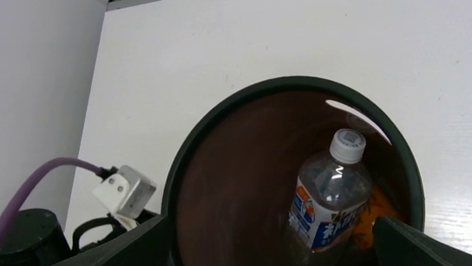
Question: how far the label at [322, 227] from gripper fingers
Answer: 19.6 cm in a straight line.

